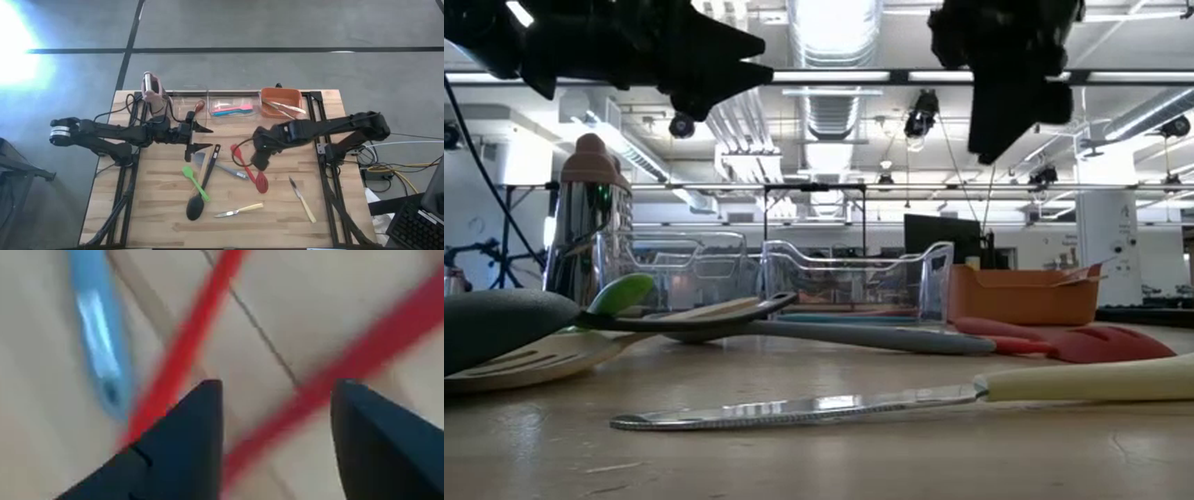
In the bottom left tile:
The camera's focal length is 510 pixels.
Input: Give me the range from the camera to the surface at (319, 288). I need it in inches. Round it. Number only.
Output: 10
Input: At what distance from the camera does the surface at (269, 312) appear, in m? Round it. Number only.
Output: 0.26
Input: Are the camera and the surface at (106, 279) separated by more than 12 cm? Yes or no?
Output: Yes
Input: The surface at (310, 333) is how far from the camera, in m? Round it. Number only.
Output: 0.26
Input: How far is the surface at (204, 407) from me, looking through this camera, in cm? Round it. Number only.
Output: 9
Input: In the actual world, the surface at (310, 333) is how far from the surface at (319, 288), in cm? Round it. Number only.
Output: 2
